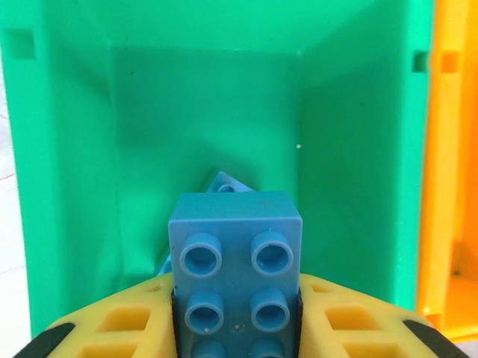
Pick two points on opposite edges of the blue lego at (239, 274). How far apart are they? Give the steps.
Physical span ≈ 3.0 cm
Edge pixels: (173, 274), (299, 274)
Apparent span = 299 − 173 = 126 px
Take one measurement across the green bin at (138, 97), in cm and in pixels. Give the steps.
Physical span ≈ 12.0 cm
Edge pixels: (17, 167), (421, 167)
Apparent span = 421 − 17 = 404 px
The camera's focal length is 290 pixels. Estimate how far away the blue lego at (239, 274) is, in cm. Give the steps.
Distance = focal length × physical span ÷ apparent span = 290 × 3.0 ÷ 126 = 6.9 cm
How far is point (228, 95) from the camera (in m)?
0.156
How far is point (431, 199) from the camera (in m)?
0.098
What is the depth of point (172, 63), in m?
0.147
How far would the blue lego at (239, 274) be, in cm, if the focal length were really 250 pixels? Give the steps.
Distance = focal length × physical span ÷ apparent span = 250 × 3.0 ÷ 126 = 6.0 cm
